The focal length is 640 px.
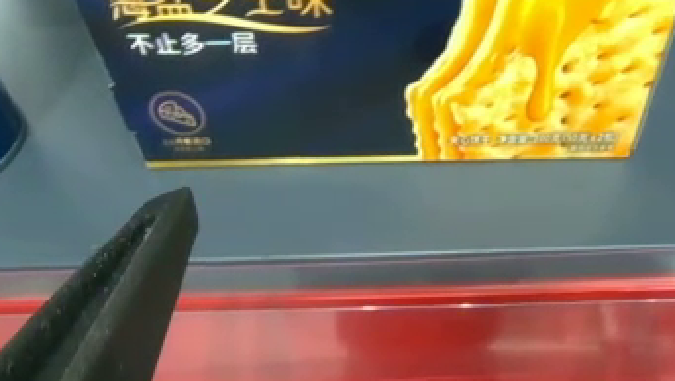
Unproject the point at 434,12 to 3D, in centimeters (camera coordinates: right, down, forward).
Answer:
(2.5, -4.6, 16.9)

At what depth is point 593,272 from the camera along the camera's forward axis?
0.562 ft

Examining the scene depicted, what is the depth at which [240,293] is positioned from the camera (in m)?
0.179

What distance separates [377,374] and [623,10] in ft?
0.390

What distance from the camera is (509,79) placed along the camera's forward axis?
0.181 metres

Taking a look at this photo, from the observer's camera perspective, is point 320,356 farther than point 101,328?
Yes

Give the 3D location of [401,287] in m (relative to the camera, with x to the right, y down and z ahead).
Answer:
(0.018, 0.027, 0.177)

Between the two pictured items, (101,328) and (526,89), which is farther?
(526,89)

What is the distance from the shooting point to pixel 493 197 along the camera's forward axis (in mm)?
193

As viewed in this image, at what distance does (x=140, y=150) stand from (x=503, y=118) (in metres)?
0.113

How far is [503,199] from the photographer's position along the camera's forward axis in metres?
0.192

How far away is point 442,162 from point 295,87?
0.171 ft

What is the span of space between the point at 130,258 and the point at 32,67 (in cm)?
18.2

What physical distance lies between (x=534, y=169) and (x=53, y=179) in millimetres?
154

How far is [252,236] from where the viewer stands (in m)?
0.191

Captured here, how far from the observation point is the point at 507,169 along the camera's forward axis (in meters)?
0.200

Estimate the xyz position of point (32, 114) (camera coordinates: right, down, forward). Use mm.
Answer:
(-107, -26, 240)

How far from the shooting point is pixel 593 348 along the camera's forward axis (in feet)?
0.572

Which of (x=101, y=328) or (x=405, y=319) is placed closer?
(x=101, y=328)

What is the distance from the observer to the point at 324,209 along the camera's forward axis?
19.5cm

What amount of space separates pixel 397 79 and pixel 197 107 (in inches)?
2.34
